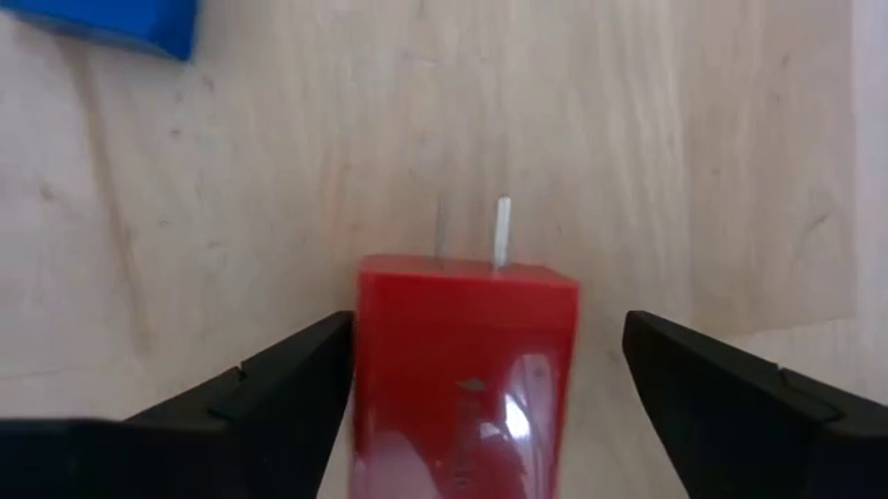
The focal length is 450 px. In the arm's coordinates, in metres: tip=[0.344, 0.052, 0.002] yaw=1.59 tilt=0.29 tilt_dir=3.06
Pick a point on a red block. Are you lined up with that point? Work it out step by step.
Red block: pixel (464, 368)
Going straight down, the gripper lands at: (490, 328)
Gap right in the image ≈ -0.008 m
Gap up in the image ≈ -0.001 m
Image right, in the arm's axes = (cos(yaw), sin(yaw)) = (cos(1.59), sin(1.59)) = (-0.019, 1.000)
Image up, in the arm's axes = (-sin(yaw), cos(yaw)) = (-1.000, -0.019)
Move = gap right · image right + gap up · image up = -0.008 · (-0.019, 1.000) + (-0.001) · (-1.000, -0.019) = (0.001, -0.008) m
New position = tip + move = (0.344, 0.052) + (0.001, -0.008) = (0.345, 0.044) m
Distance to move = √(0.001² + (-0.008)²) = 0.008 m
Lined up (within 0.02 m)? 0.008 < 0.02, so yes
